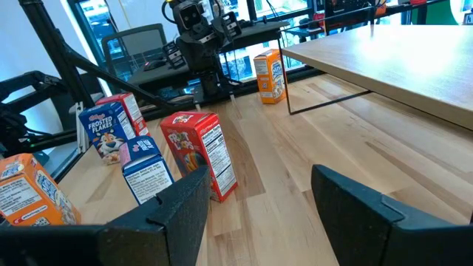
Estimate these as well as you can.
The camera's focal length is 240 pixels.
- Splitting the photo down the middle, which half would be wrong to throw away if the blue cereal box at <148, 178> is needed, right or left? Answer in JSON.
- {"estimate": "left"}
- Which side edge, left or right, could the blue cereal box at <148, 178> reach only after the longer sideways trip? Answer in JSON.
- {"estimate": "right"}
